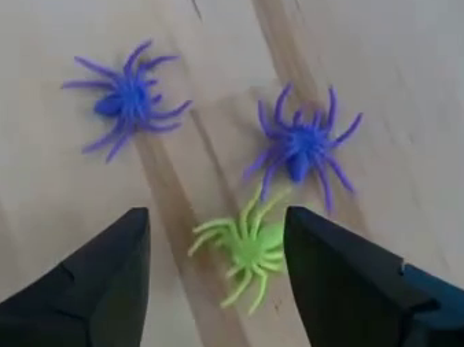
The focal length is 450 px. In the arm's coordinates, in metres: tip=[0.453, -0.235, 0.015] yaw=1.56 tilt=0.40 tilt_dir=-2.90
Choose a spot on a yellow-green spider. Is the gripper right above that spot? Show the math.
Yellow-green spider: at (245, 250)
Where the gripper would land: (224, 218)
Gap right in the picture ≈ 0.005 m
Gap up in the picture ≈ -0.009 m
Picture right, in the arm's axes = (cos(yaw), sin(yaw)) = (cos(1.56), sin(1.56)) = (0.011, 1.000)
Picture up, in the arm's axes = (-sin(yaw), cos(yaw)) = (-1.000, 0.011)
Move = gap right × picture right + gap up × picture up = 0.005 × (0.011, 1.000) + (-0.009) × (-1.000, 0.011) = (0.009, 0.005) m
New position = tip + move = (0.453, -0.235) + (0.009, 0.005) = (0.462, -0.230) m
Distance to move = √(0.009² + 0.005²) = 0.010 m
Lined up (within 0.02 m)? 0.010 < 0.02, so yes
